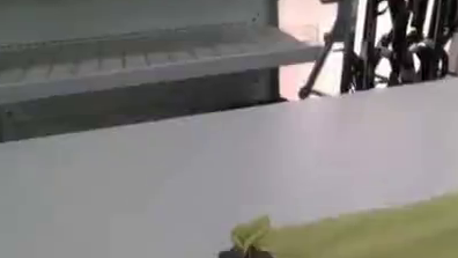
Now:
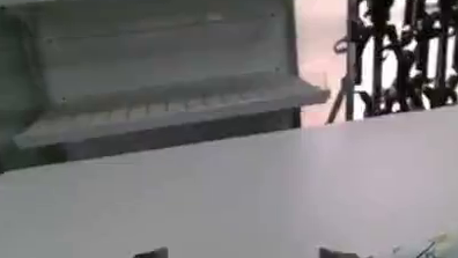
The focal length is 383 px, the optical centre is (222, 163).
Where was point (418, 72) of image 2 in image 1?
[412, 29]
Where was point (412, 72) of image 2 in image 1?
[408, 29]
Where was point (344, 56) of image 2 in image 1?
[332, 6]
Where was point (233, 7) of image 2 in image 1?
out of view
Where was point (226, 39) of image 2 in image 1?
out of view
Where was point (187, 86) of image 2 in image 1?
[148, 36]
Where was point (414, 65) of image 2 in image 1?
[410, 21]
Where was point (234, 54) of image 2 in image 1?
out of view
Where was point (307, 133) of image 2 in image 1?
[326, 105]
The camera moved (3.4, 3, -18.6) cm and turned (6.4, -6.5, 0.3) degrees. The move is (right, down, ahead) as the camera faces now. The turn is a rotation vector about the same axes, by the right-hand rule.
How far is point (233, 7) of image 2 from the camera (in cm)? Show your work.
In image 1: out of view, so can't triangulate
Estimated depth ≈ 134.3 cm
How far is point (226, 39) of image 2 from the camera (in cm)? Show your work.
In image 1: out of view, so can't triangulate
Estimated depth ≈ 137.6 cm
